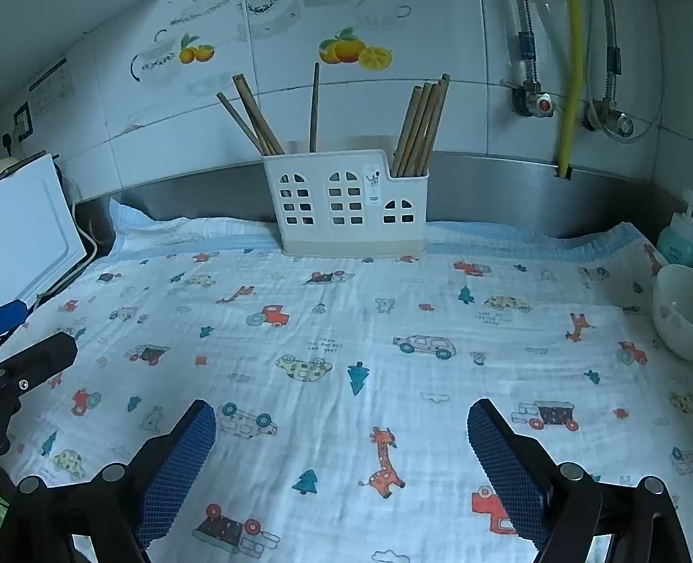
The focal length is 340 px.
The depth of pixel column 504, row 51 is 0.351 metres.
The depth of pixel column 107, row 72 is 0.411 metres.
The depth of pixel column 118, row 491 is 0.051 metres.
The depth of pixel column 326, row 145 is 0.415 metres.
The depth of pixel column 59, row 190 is 0.467 metres.
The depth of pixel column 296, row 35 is 0.383 metres.
